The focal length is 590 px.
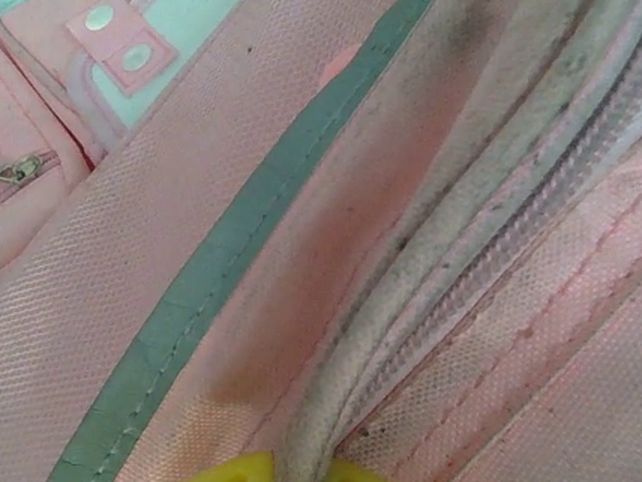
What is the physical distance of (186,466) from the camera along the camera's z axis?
101 millimetres

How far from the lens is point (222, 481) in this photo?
7.9 cm

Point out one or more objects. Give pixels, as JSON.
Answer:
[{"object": "backpack", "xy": [83, 344]}]

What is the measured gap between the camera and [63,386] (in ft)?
0.388

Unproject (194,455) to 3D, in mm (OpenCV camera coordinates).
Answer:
(-23, 38, 102)

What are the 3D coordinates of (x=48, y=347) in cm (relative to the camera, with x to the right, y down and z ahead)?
(-5.8, 2.3, 12.2)

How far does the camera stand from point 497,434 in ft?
0.320

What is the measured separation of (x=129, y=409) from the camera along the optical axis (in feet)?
0.341

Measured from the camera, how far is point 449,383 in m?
0.095

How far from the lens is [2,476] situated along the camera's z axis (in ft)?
0.367

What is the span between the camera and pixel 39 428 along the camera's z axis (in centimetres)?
11.5
